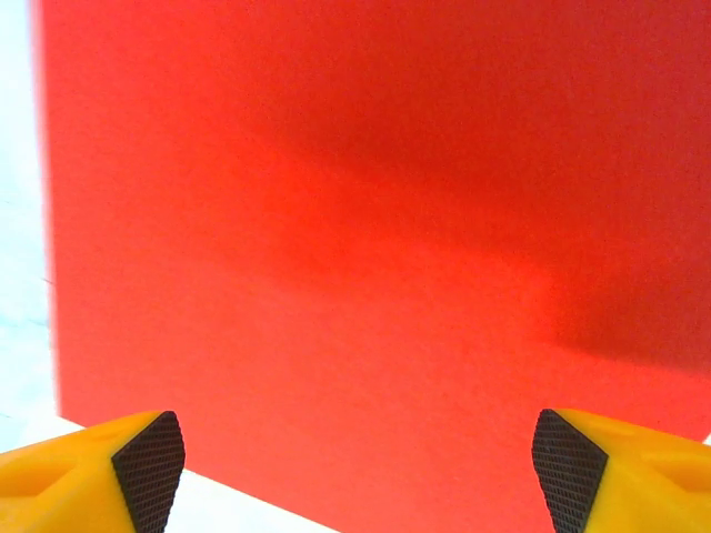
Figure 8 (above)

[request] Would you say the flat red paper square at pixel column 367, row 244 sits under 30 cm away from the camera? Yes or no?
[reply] Yes
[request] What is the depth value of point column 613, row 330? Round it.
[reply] 10 cm
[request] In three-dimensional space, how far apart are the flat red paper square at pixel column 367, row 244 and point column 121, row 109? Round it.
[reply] 7 cm
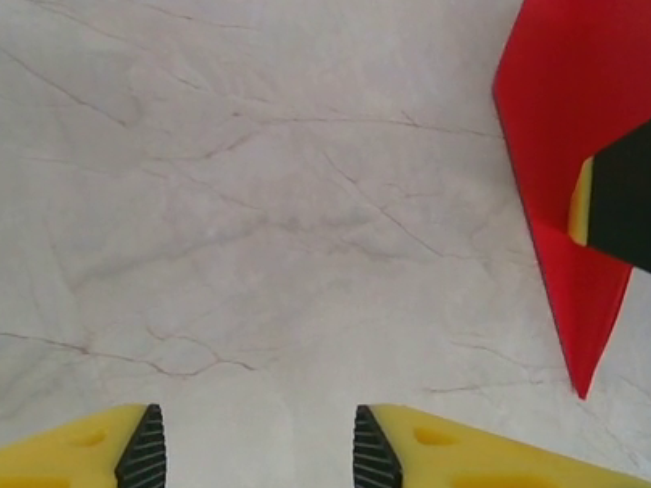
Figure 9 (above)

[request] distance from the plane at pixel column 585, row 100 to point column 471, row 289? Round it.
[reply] 10 cm
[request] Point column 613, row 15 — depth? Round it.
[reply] 28 cm
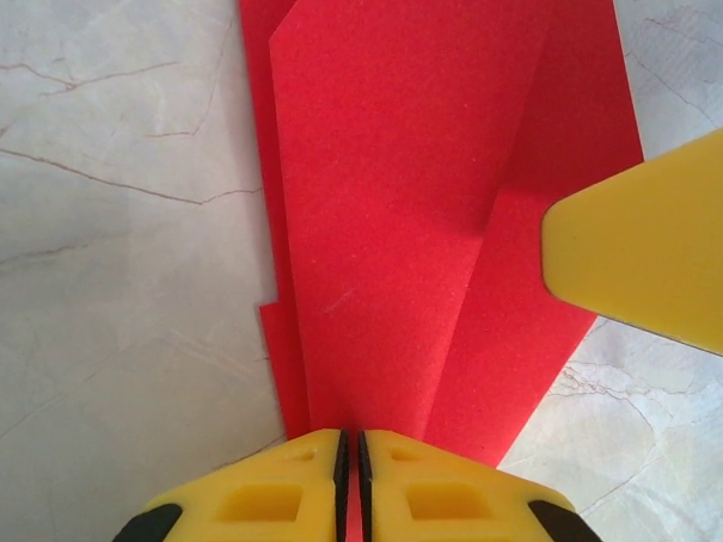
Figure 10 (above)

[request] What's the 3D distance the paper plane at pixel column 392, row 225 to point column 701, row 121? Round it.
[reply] 18 cm
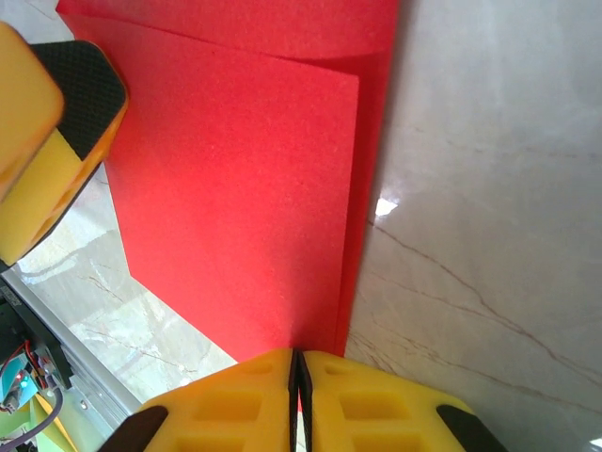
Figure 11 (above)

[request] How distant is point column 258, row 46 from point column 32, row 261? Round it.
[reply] 28 cm
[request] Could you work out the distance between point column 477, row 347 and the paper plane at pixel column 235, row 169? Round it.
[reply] 6 cm
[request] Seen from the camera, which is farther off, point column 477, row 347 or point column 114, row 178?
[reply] Point column 114, row 178
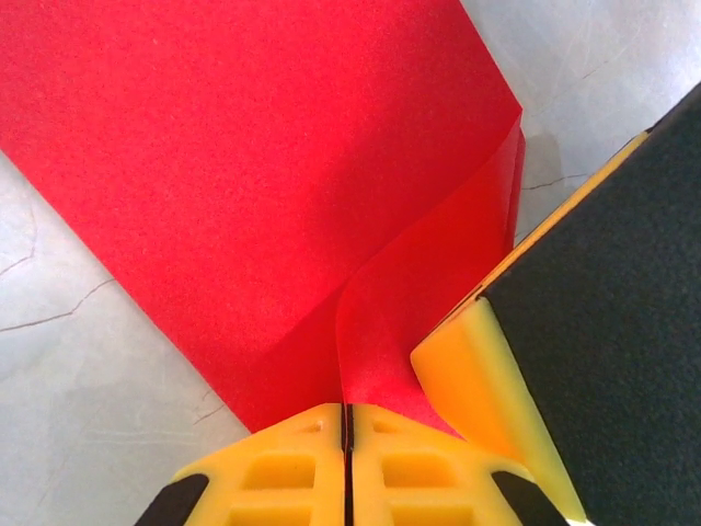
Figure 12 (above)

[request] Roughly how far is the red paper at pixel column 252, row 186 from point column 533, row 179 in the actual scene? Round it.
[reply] 7 cm
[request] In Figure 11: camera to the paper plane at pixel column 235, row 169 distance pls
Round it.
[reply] 8 cm
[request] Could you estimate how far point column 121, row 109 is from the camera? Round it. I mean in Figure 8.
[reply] 11 cm
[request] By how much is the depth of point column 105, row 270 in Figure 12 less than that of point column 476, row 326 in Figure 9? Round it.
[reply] 17 cm
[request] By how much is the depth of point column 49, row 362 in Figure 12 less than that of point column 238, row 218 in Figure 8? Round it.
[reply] 4 cm
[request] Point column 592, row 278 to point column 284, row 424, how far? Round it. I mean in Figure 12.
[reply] 6 cm
